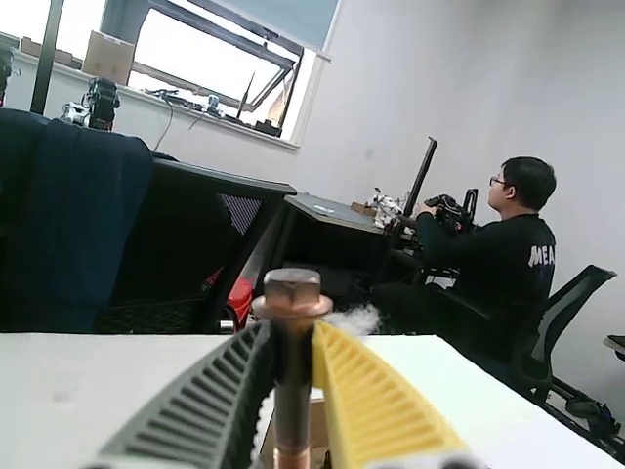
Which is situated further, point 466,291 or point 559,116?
point 559,116

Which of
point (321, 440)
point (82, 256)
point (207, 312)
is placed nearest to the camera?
point (321, 440)

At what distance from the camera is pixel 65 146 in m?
0.44

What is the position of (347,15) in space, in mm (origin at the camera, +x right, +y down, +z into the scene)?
(145, -967, 1946)

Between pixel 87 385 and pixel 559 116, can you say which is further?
pixel 559 116

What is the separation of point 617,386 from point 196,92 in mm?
2156

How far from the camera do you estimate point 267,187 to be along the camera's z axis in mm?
628

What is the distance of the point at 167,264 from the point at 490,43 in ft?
7.62

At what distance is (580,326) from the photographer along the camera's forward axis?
198.6cm

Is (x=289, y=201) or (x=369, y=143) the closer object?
(x=289, y=201)

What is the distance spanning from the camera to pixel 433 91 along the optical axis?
2.29m

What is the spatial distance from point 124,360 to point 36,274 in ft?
0.40

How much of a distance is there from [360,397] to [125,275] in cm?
57.6

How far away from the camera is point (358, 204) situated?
7.244ft

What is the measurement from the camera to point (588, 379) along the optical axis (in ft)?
6.39

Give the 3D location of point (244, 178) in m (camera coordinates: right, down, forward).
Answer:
(-0.098, -0.079, 0.618)

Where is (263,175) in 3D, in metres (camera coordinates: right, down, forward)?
(-0.232, -0.270, 1.998)

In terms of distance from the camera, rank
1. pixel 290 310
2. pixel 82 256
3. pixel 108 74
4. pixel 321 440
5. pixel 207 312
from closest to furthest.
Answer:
pixel 290 310 < pixel 321 440 < pixel 82 256 < pixel 207 312 < pixel 108 74

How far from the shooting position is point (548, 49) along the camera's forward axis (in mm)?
2206

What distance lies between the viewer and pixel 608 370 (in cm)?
189.7

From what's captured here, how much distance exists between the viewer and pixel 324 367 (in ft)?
0.33

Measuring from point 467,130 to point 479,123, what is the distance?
7.3 cm

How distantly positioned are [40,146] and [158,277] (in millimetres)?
260
